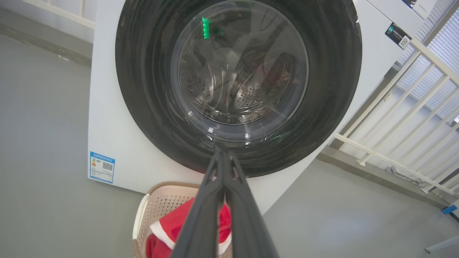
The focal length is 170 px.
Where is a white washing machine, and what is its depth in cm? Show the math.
Position in the image: (244, 76)
Edges: (89, 106), (359, 106)
Size in the image = 359 - 89 = 270 px
Real size ≈ 62.8 cm
Distance from the camera = focal length * real size / size in the image = 170 * 62.8 / 270 = 39.5 cm
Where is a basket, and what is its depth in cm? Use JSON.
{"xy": [169, 194], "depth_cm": 47.4}
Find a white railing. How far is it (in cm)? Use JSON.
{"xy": [405, 166], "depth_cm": 141.2}
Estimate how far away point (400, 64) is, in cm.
101.9
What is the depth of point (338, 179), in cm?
121.9
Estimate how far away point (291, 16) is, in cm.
29.8
